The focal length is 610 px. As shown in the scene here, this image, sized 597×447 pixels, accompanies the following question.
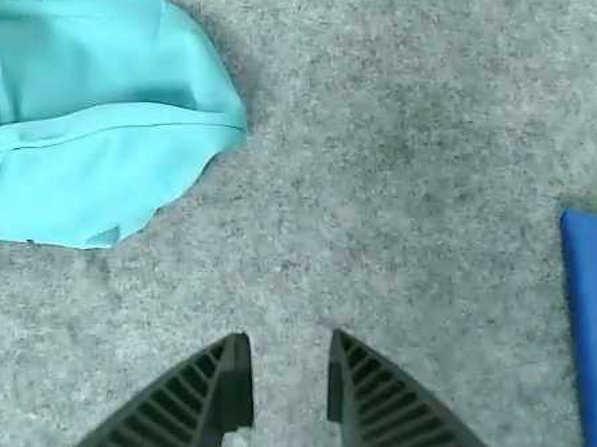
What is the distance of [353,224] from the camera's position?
25.4 centimetres

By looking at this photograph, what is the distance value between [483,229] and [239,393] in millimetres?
168

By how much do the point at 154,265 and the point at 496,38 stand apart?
6.81 inches

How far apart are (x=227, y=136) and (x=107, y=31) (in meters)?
0.078

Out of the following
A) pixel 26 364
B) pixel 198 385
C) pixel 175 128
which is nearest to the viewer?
pixel 198 385

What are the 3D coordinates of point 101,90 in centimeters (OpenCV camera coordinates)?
(-7.9, -5.3, 24.5)

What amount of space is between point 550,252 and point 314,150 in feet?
0.354

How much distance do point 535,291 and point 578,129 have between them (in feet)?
0.232

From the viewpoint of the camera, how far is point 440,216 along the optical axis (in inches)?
10.10

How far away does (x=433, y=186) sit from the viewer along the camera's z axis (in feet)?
0.844

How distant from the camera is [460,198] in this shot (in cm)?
25.7

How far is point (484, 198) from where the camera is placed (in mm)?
258

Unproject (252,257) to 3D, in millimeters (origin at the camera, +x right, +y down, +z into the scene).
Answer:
(-19, 14, 251)

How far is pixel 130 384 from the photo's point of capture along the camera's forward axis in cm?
24.5

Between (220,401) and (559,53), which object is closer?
(220,401)

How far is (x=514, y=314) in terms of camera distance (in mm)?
255

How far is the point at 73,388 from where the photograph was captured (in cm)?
24.3

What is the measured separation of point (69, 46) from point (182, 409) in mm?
192

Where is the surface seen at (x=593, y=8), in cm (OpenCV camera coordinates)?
(12.6, -9.1, 26.7)

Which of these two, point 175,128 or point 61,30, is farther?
point 61,30

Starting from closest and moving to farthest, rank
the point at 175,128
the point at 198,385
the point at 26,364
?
the point at 198,385, the point at 175,128, the point at 26,364

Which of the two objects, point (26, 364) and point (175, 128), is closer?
point (175, 128)

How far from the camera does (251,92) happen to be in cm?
25.7
